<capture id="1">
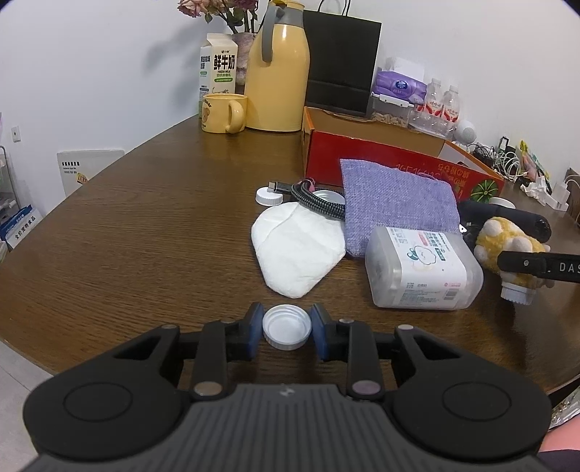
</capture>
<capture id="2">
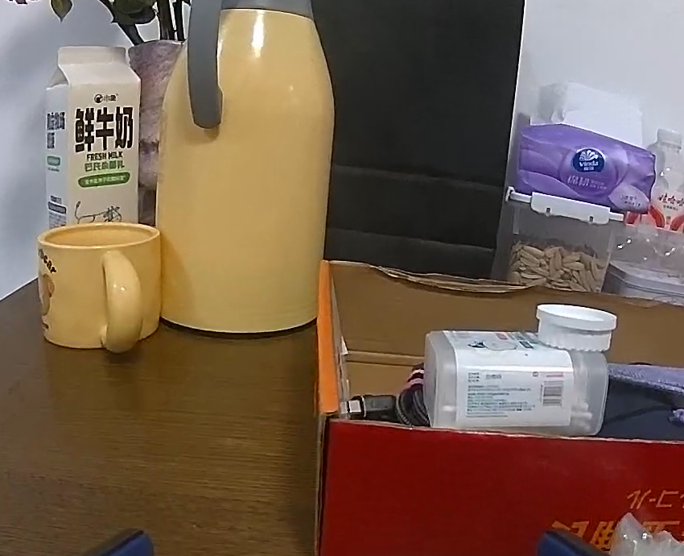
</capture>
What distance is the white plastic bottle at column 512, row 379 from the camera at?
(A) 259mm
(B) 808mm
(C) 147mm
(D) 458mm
(A) 259mm
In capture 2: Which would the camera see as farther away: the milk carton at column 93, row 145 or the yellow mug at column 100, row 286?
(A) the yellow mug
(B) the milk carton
(B) the milk carton
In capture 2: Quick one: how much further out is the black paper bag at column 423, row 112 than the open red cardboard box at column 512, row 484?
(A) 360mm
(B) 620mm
(A) 360mm
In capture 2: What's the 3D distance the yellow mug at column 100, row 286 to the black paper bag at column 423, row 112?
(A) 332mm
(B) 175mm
(A) 332mm
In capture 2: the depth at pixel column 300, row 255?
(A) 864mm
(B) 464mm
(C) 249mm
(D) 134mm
(B) 464mm
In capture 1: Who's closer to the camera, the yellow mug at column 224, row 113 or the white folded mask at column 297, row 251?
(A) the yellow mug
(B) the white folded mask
(B) the white folded mask
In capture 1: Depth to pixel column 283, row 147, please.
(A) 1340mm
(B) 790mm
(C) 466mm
(C) 466mm
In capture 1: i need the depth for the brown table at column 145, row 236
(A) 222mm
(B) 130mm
(A) 222mm
